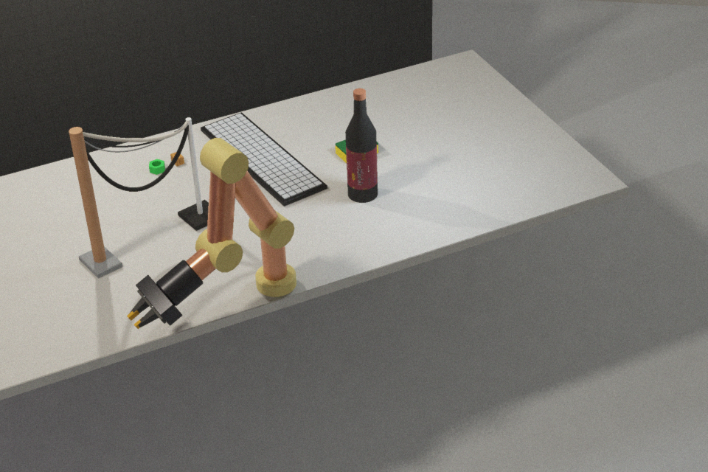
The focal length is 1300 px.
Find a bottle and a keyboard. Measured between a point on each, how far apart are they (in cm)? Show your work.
Bottle: at (361, 153), depth ~ 315.3 cm
Keyboard: at (267, 159), depth ~ 338.0 cm
Difference in the image plane ~ 24.5 cm
Depth difference = 338.0 - 315.3 = 22.7 cm
Straight-line distance = sqrt(difference in the image plane**2 + depth difference**2) = sqrt(24.5**2 + 22.7**2) = 33.4 cm
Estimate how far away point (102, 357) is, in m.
2.822
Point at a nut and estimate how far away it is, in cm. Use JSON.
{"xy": [156, 167], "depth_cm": 336.2}
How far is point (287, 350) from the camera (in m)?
3.755
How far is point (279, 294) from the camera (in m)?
2.956
